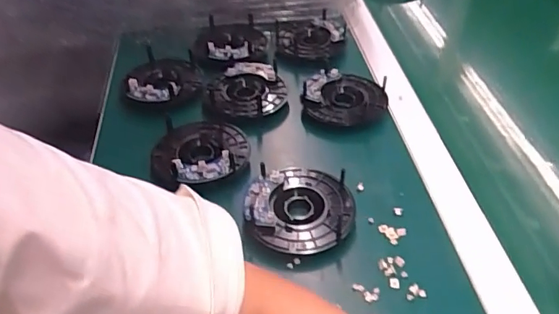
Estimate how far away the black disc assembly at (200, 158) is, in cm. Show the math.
Opposite edges: (150, 155), (250, 155)
True span ≈ 10.5 cm
Span in the image = 250 - 150 = 100 px
Focal length ≈ 490 px
Distance = focal length · true span / span in the image = 490 · 10.5 / 100 = 51.5 cm
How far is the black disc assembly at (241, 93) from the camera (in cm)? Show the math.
Opposite edges: (205, 91), (287, 91)
True span ≈ 9.9 cm
Span in the image = 287 - 205 = 82 px
Distance = focal length · true span / span in the image = 490 · 9.9 / 82 = 59.2 cm
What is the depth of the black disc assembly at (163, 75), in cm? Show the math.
Opposite edges: (124, 78), (203, 78)
True span ≈ 9.8 cm
Span in the image = 203 - 124 = 79 px
Distance = focal length · true span / span in the image = 490 · 9.8 / 79 = 60.8 cm
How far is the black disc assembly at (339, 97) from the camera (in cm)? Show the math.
Opposite edges: (302, 91), (387, 105)
True span ≈ 10.1 cm
Span in the image = √((387 - 302)² + (105 - 91)²) = 86 px
Distance = focal length · true span / span in the image = 490 · 10.1 / 86 = 57.5 cm
